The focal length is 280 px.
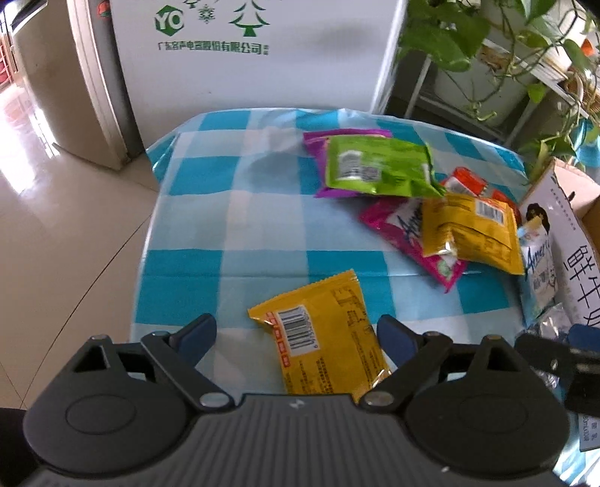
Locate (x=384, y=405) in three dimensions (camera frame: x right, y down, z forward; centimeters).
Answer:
(2.1, 3.7, 5.8)

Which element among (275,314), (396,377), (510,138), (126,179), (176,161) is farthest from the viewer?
(126,179)

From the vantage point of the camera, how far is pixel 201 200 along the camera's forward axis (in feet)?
0.68

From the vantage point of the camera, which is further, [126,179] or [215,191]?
[126,179]

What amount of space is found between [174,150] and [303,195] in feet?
0.48

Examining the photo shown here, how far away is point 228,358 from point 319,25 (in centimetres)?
35.1

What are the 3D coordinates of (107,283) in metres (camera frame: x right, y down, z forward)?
(-0.369, 0.061, 0.456)

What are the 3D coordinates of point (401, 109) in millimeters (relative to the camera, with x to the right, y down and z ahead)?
(231, -314, 528)

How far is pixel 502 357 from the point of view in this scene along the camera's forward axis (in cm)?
7.2

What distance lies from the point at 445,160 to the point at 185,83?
425mm

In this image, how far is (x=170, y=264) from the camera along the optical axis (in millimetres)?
174

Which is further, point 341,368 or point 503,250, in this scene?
point 503,250

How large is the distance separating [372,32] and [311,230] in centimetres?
24.8

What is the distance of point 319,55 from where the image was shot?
28.5cm

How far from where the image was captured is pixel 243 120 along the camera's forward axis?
29.2cm

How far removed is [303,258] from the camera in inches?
7.26

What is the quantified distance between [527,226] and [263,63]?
0.37m

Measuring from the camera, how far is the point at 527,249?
165 mm

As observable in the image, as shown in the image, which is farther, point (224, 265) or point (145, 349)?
point (224, 265)

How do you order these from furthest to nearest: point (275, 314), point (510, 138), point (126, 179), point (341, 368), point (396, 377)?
point (126, 179)
point (510, 138)
point (275, 314)
point (341, 368)
point (396, 377)

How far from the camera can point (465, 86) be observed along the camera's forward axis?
1.439 feet

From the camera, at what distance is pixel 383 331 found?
123 mm
